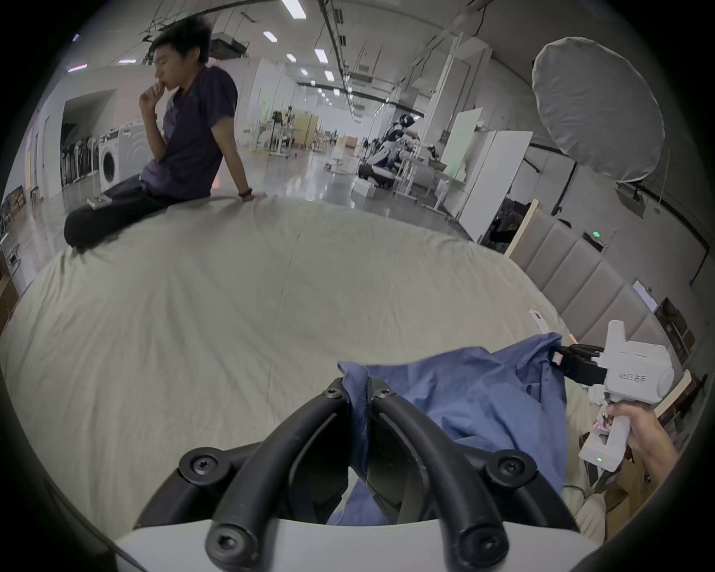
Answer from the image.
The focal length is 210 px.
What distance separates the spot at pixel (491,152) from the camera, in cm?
245.1 centimeters.
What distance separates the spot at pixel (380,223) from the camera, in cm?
87.1 centimeters.
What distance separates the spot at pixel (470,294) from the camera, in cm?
60.2 centimeters.
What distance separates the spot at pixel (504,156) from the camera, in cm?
213.3 centimeters.
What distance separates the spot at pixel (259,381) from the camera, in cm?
25.4 centimeters.
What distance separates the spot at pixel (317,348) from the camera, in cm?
32.6 centimeters.
